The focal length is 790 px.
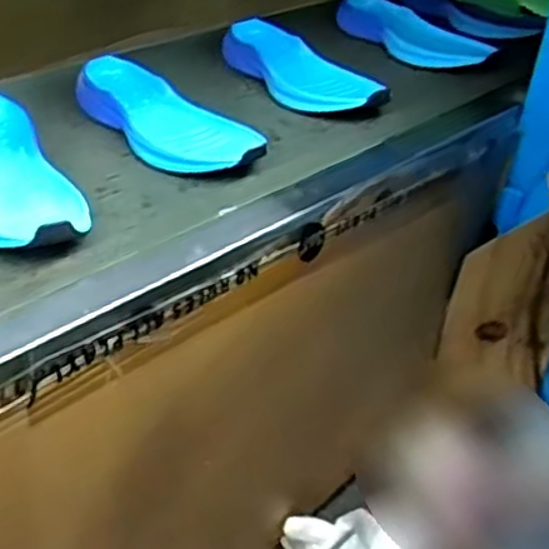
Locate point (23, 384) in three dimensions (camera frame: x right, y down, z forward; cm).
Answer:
(-16.0, 7.0, 49.6)

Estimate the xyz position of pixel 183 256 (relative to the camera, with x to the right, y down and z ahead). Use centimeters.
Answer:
(-7.0, -1.4, 59.9)

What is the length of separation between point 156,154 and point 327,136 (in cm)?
18.9

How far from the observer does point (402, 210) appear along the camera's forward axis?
79.0cm

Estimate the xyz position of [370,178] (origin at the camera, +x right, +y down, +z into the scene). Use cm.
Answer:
(8.8, -9.2, 75.8)

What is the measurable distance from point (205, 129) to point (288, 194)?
104mm

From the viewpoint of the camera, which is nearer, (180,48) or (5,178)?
(5,178)

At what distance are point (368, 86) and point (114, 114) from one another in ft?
0.877

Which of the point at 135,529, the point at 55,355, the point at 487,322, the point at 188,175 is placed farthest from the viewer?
the point at 487,322

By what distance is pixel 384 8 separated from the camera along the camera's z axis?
1.093 metres

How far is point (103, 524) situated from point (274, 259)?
0.380 metres

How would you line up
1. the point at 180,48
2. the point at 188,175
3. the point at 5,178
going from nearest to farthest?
the point at 5,178 < the point at 188,175 < the point at 180,48

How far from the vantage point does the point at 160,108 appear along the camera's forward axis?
776mm

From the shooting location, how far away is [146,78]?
0.806 m

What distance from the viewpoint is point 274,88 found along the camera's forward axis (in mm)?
885

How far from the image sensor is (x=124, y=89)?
2.593ft

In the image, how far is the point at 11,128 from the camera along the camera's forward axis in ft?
2.238

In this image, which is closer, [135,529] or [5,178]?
[5,178]

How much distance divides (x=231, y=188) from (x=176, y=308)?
5.71 inches

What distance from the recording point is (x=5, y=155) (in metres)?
0.653

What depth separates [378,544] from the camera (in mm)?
866

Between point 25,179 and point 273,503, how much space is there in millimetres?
452

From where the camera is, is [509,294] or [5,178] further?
[509,294]
